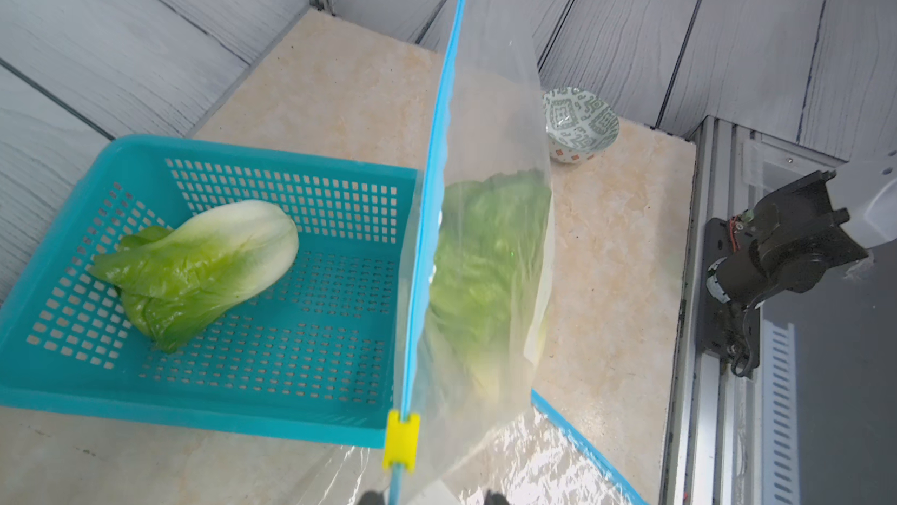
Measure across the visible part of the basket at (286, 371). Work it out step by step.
Real span: about 25.0 cm
Opposite edges: (178, 425), (210, 143)
Span in pixels = sqrt((210 - 178)^2 + (425 - 143)^2) = 284 px
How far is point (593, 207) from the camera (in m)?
0.504
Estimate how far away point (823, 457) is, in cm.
38.8
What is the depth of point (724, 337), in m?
0.426
